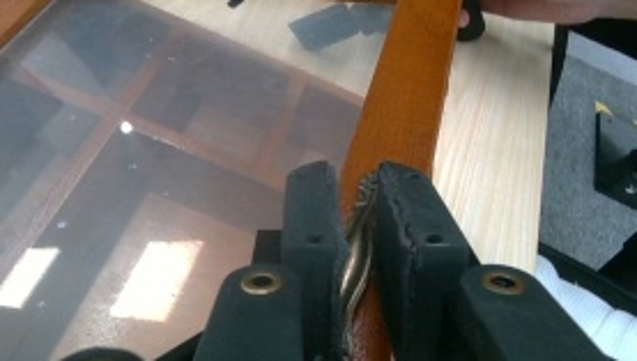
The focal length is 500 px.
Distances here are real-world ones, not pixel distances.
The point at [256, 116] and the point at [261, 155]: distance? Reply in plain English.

The segment joining the point at [256, 116] and the point at [261, 155] has a length of 1.9 cm.

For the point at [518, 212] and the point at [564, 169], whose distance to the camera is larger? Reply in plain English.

When the point at [518, 212] and the point at [564, 169] are compared by camera distance, the farther is the point at [564, 169].

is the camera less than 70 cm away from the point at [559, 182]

No

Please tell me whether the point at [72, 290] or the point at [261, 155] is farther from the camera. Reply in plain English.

Out of the point at [72, 290] and the point at [261, 155], the one further from the camera is the point at [261, 155].

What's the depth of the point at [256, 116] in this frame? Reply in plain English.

From the viewpoint of this photo, the point at [256, 116] is 18.6 cm away.

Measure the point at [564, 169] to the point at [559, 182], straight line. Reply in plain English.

Taking depth into account, the point at [564, 169] and the point at [559, 182] are 6.3 cm apart.

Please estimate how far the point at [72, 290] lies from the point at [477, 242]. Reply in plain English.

The point at [72, 290] and the point at [477, 242] sit about 22.8 cm from each other.

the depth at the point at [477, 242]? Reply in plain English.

The z-distance from the camera to the point at [477, 242] is 30.2 cm.

